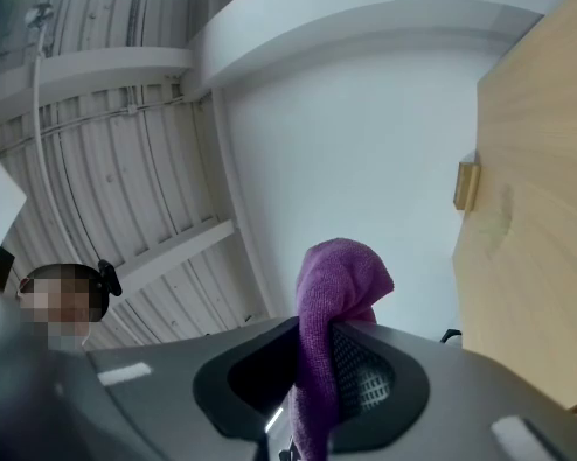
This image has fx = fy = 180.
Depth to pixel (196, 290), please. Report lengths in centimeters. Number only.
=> 177.0
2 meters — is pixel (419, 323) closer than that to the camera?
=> yes
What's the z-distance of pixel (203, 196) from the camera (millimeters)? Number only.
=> 1695
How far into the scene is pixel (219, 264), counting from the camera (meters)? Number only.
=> 1.946
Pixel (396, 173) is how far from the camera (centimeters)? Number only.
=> 80.8
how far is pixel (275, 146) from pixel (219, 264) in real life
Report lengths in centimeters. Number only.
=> 139.8
